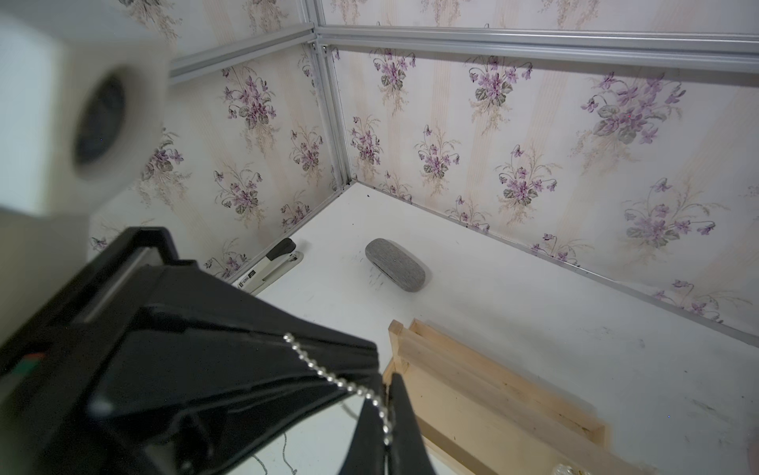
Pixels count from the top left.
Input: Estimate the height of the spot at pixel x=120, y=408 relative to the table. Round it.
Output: 0.42 m
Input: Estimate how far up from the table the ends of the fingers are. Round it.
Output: 0.38 m
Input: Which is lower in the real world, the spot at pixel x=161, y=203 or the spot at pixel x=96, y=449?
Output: the spot at pixel x=161, y=203
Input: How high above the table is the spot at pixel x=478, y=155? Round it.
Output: 0.17 m
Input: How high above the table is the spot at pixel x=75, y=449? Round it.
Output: 0.42 m
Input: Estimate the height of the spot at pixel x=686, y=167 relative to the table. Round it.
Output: 0.23 m
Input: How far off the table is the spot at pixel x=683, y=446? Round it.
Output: 0.00 m
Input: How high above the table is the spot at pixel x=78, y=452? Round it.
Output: 0.42 m
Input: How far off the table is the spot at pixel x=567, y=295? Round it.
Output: 0.00 m
